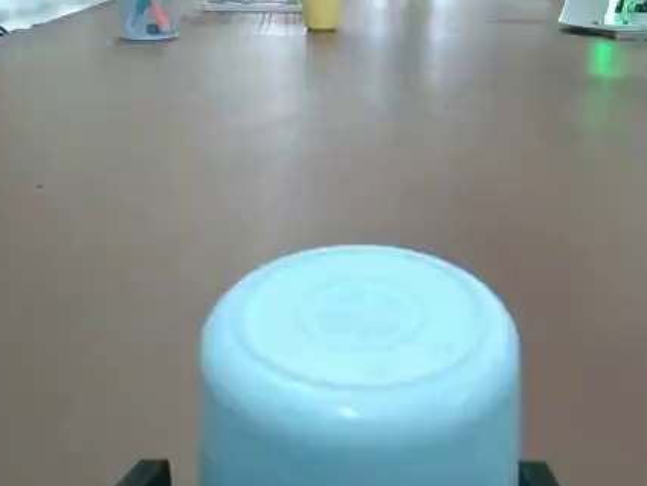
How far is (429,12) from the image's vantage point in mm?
1266

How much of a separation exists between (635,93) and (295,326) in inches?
25.20

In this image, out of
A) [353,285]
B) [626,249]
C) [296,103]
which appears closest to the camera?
[353,285]

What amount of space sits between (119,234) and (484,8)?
1.24 metres

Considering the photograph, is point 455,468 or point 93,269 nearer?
point 455,468

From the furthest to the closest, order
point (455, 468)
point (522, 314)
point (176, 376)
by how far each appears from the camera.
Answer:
point (522, 314) > point (176, 376) > point (455, 468)

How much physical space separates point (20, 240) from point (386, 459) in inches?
11.35

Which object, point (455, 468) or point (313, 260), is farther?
point (313, 260)

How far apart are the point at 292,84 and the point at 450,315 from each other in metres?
0.58

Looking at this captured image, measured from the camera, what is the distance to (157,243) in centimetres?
31.9

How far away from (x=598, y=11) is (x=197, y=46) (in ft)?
2.27

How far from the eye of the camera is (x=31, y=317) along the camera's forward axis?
259 mm

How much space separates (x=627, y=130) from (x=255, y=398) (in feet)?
1.64

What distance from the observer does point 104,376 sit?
8.73 inches

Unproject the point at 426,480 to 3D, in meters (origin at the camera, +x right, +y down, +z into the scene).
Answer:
(0.017, 0.039, 0.093)

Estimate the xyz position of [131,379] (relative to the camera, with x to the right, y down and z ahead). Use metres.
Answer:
(-0.069, 0.050, 0.219)

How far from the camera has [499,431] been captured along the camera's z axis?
0.330 feet

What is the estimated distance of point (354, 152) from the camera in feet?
1.47

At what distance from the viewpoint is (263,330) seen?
0.11 meters

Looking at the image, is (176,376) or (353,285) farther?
(176,376)

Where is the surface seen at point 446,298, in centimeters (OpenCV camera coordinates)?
(2.4, 1.1, 11.1)

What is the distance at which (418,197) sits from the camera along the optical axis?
368mm

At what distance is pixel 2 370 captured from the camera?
0.23m
